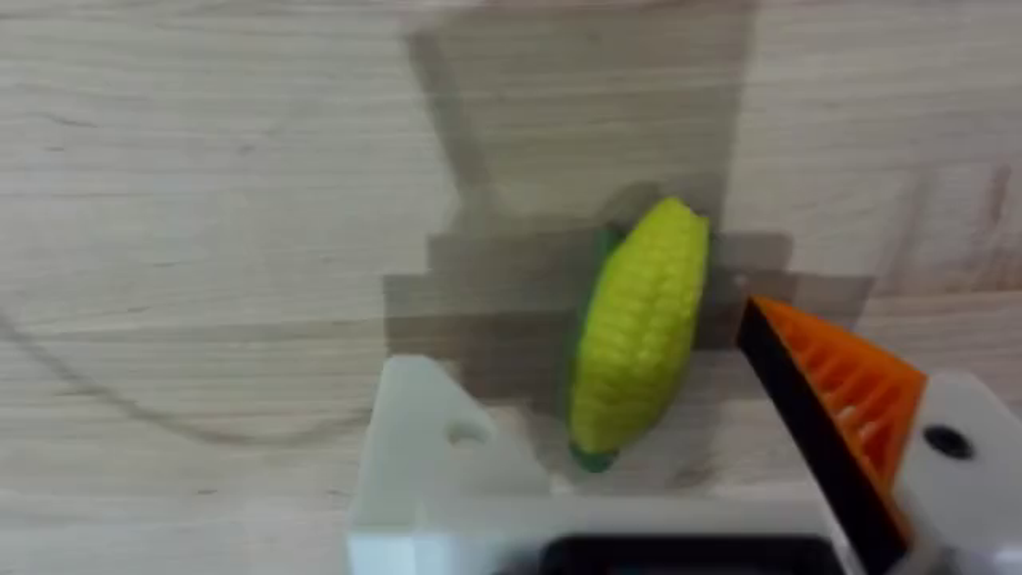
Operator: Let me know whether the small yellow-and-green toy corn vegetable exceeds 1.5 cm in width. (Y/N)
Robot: Y
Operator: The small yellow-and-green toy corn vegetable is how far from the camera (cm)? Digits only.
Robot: 16.4
